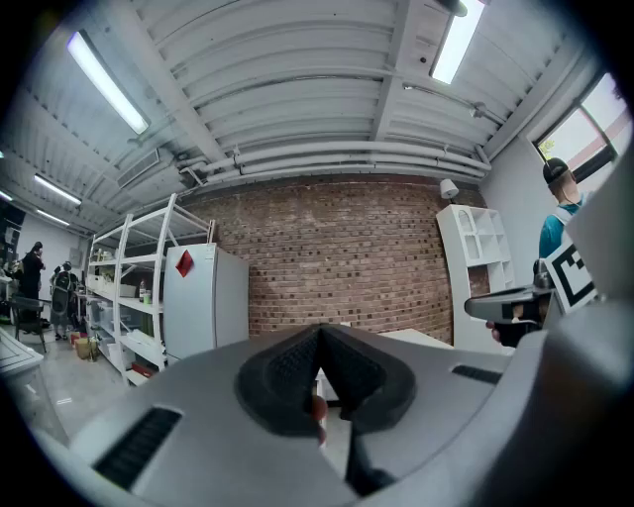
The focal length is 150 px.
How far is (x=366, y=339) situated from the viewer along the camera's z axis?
80 millimetres

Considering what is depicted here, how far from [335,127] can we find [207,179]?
157.6 cm

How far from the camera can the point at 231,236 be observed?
151.0 centimetres

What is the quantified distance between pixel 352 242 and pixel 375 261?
0.305 meters

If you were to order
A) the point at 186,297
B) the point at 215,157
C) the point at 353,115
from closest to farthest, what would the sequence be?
1. the point at 186,297
2. the point at 353,115
3. the point at 215,157

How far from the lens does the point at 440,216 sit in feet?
4.505

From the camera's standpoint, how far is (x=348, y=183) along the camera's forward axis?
1617 millimetres

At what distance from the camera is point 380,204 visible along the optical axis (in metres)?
1.544

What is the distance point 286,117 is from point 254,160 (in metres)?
0.583

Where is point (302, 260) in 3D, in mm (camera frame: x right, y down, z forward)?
(-140, 79, 1426)

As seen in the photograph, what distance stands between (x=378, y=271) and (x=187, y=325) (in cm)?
161.3

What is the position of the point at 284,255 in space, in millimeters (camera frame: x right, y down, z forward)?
(-318, 32, 1443)

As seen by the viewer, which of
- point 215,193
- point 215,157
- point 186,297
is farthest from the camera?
point 215,193

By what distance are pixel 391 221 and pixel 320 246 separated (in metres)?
0.820

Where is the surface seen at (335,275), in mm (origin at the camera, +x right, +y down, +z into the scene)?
(170, 218, 1386)

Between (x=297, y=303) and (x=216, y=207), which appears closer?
(x=297, y=303)

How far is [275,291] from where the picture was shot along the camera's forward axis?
136.6 centimetres

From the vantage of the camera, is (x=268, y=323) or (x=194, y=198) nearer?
(x=268, y=323)

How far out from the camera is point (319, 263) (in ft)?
4.646

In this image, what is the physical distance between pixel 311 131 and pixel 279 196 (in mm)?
839

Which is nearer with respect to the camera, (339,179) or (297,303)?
(297,303)

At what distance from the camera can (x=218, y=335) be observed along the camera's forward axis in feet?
2.637

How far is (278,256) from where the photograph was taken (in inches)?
56.81
